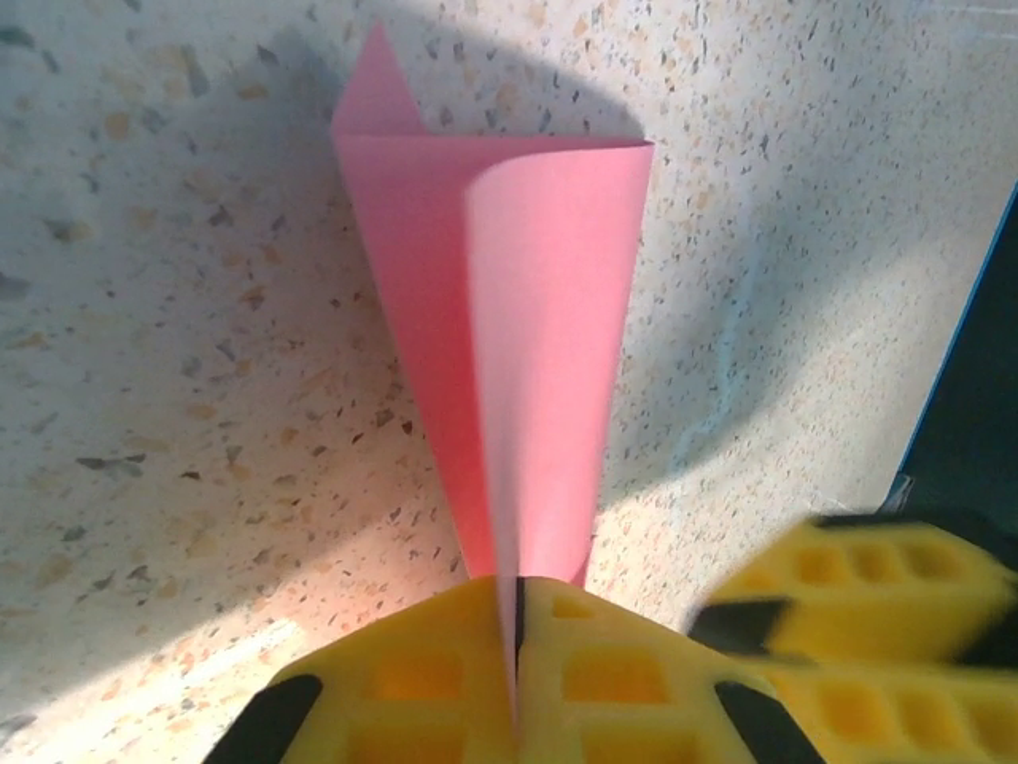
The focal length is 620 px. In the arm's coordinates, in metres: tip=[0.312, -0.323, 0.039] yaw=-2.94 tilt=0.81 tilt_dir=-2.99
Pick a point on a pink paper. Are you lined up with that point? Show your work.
Pink paper: pixel (500, 239)
Where the gripper would land if it went straight down: (406, 522)
Gap right in the image ≈ 0.016 m
Gap up in the image ≈ 0.049 m
Image right, in the arm's axes = (cos(yaw), sin(yaw)) = (cos(-2.94), sin(-2.94)) = (-0.980, -0.200)
Image up, in the arm's axes = (-sin(yaw), cos(yaw)) = (0.200, -0.980)
Move = gap right × image right + gap up × image up = 0.016 × (-0.980, -0.200) + 0.049 × (0.200, -0.980) = (-0.006, -0.051) m
Target = tip + move = (0.312, -0.323) + (-0.006, -0.051) = (0.306, -0.374) m
Distance to move = √((-0.006)² + (-0.051)²) = 0.051 m
Lined up (within 0.02 m)? 0.051 ≥ 0.02, so no
